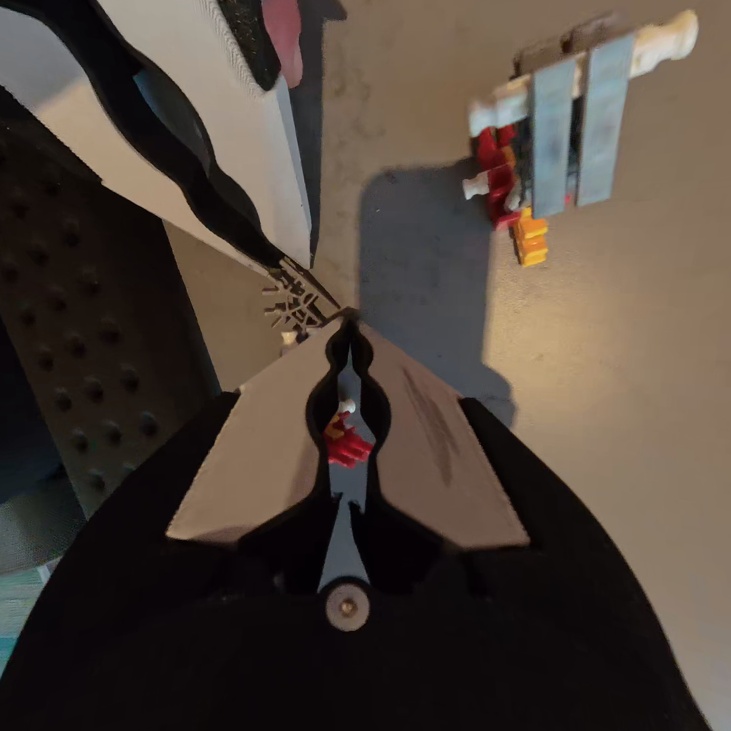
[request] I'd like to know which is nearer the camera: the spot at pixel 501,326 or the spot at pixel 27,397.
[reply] The spot at pixel 501,326 is closer to the camera.
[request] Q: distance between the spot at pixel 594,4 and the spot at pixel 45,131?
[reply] They're about 6.5in apart.
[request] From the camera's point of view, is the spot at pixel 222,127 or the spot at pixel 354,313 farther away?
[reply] That's the spot at pixel 354,313.
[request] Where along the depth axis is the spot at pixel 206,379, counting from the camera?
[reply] 6.6in.
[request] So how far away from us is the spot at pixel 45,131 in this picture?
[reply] I'd estimate 4.0in.
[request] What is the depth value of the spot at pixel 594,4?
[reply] 4.6in, roughly.
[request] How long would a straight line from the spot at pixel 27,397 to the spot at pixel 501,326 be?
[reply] Somewhere around 11.6in.
